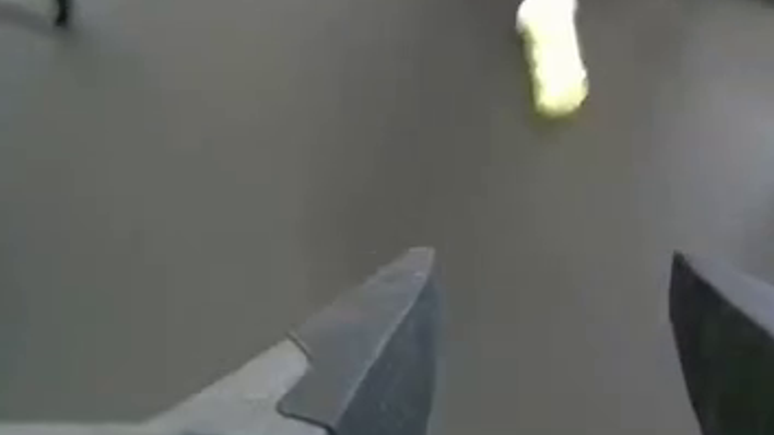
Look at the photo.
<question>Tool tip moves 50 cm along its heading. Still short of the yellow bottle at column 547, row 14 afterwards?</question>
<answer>No.</answer>
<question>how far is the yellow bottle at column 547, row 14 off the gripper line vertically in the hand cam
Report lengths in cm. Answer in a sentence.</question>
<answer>Move 0.5 cm up.</answer>
